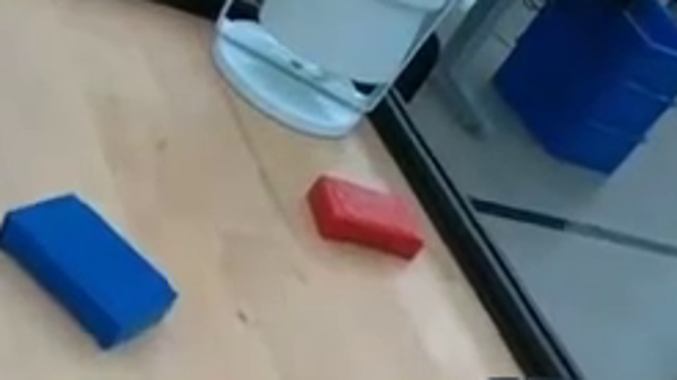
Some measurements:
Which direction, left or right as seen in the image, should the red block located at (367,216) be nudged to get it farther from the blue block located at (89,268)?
Right
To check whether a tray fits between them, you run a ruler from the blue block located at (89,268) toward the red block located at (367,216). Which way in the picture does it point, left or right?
Right
